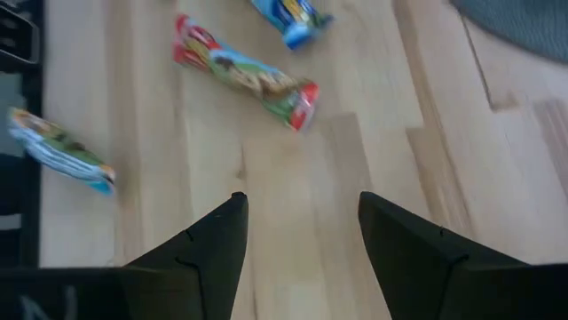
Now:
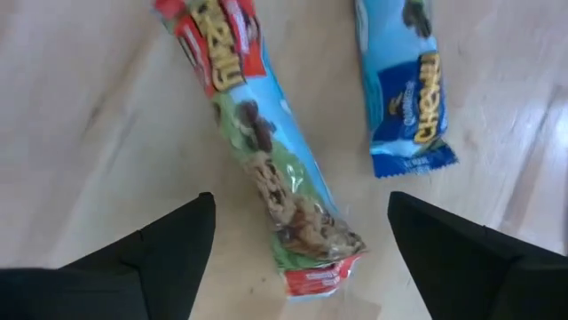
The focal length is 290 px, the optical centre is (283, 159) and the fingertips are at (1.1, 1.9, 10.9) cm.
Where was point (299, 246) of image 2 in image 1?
[275, 96]
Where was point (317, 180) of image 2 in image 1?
[263, 66]
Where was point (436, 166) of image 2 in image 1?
[321, 26]
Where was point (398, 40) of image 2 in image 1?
out of view
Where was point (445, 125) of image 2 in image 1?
[309, 7]
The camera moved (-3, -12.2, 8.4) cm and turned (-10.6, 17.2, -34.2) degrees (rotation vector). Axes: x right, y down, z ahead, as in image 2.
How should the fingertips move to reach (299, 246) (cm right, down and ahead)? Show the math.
Same point in image 1: (275, 96)
Lens distortion: small
Corrected for the turn = (275, 96) rotated by (10.6, -17.2, 34.2) degrees = (245, 17)
Parallax in y = 17 - 246 = -229 px
Pixels from centre = 17 - 159 = -142 px
Depth = (focal length * move down - pixels from centre * move ahead) / parallax = (290 * (-12.2) - (-142) * 8.4) / (-229) = (-3538 - (-1192.8)) / (-229) = -2345.2 / (-229) = 10.2 cm
Right of the camera = (x - centre x) * depth / focal length = (299 - 283) * 10.2 / 290 = 0.6 cm
Down from the camera = (y - centre y) * depth / focal length = (246 - 159) * 10.2 / 290 = 3.1 cm
Offset = (right, down, depth) - fingertips = (0.6, 3.1, 10.2) - (1.1, 1.9, 10.9) = (-0.5, 1.2, -0.7) cm
If I closed now, would that point be between the fingertips? yes
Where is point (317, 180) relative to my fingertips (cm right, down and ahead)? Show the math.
Same point in image 1: (263, 66)
Lens distortion: small
Corrected for the turn = (263, 66) rotated by (10.6, -17.2, 34.2) degrees = (253, -21)
Parallax in y = -21 - 180 = -201 px
Pixels from centre = -21 - 159 = -180 px
Depth = (focal length * move down - pixels from centre * move ahead) / parallax = (290 * (-12.2) - (-180) * 8.4) / (-201) = (-3538 - (-1512)) / (-201) = -2026 / (-201) = 10.1 cm
Right of the camera = (x - centre x) * depth / focal length = (317 - 283) * 10.1 / 290 = 1.2 cm
Down from the camera = (y - centre y) * depth / focal length = (180 - 159) * 10.1 / 290 = 0.7 cm
Offset = (right, down, depth) - fingertips = (1.2, 0.7, 10.1) - (1.1, 1.9, 10.9) = (0.1, -1.2, -0.8) cm
If I closed now, would that point be between the fingertips? maybe
